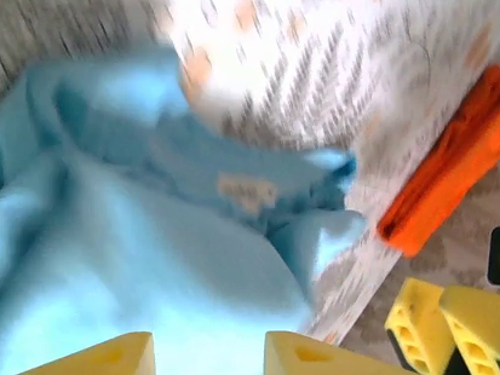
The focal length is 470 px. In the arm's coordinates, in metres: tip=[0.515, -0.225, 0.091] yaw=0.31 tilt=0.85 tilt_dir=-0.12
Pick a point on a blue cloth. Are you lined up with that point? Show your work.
Blue cloth: pixel (107, 218)
Going straight down, the gripper lands at: (84, 239)
Error right in the image ≈ 0.007 m
Error up in the image ≈ 0.002 m
Image right, in the arm's axes = (cos(yaw), sin(yaw)) = (cos(0.31), sin(0.31)) = (0.952, 0.305)
Image up, in the arm's axes = (-sin(yaw), cos(yaw)) = (-0.305, 0.952)
Move = error right · image right + error up · image up = 0.007 · (0.952, 0.305) + 0.002 · (-0.305, 0.952) = (0.006, 0.004) m
Target = tip + move = (0.515, -0.225) + (0.006, 0.004) = (0.521, -0.221) m
Length of the move = √(0.006² + 0.004²) = 0.007 m
Lined up (within 0.02 m)? 0.007 < 0.02, so yes
